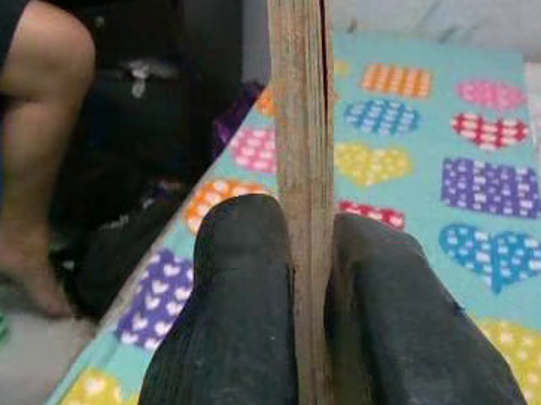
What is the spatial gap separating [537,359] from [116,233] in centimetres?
70.6

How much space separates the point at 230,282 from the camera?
0.241 ft

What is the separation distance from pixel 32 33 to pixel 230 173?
1.203ft

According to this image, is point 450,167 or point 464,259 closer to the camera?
point 464,259

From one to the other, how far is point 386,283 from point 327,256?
0.078 feet

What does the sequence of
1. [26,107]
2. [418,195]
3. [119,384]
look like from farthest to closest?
[26,107] > [418,195] > [119,384]

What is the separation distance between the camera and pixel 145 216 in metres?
1.032

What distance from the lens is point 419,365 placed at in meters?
0.062

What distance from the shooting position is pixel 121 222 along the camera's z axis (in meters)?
1.059

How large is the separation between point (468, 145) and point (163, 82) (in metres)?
0.592

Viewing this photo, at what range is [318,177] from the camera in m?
0.095

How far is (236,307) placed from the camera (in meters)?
0.069

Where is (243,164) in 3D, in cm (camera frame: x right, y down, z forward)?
(-3.7, -5.4, 87.1)

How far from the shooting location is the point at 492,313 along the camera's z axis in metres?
0.639

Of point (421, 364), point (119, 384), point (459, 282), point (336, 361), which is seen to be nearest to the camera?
point (421, 364)

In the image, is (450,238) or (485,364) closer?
(485,364)

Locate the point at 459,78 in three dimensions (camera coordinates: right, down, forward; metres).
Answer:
(0.374, -0.245, 1.186)

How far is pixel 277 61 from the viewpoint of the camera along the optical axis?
0.096 metres

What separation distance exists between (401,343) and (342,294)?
0.017 metres

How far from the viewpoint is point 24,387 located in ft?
3.343

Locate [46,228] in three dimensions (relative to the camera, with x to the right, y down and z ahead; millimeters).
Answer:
(-399, 47, 1083)

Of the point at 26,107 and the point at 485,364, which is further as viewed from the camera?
the point at 26,107
